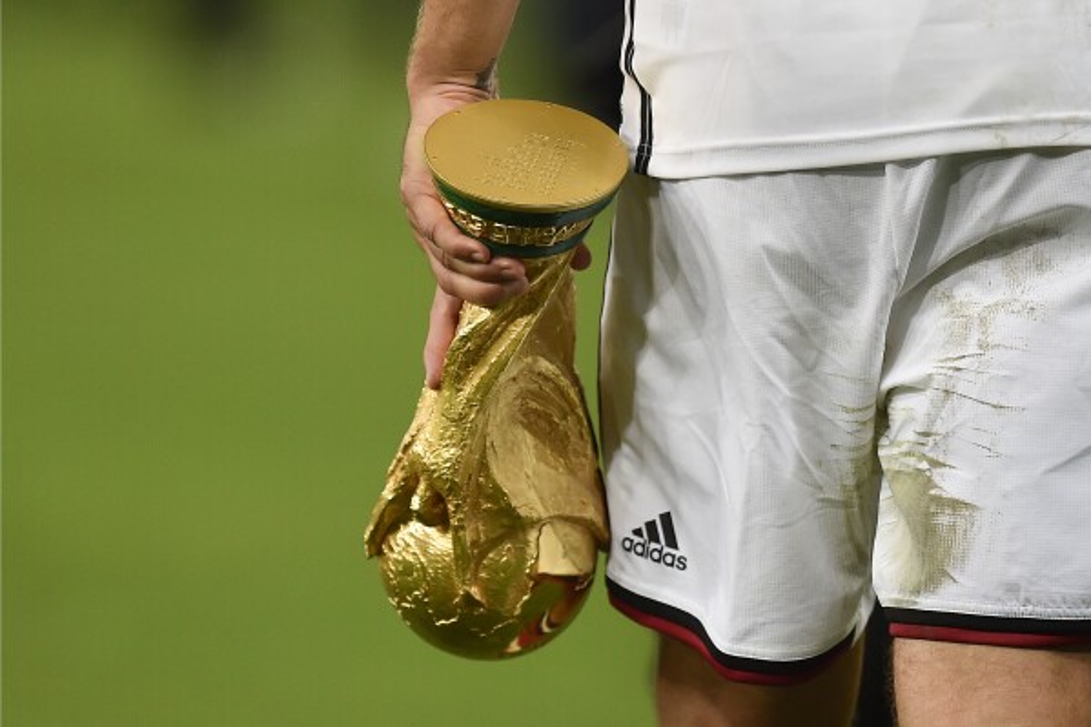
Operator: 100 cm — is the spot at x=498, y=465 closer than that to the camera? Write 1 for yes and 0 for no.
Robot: 0
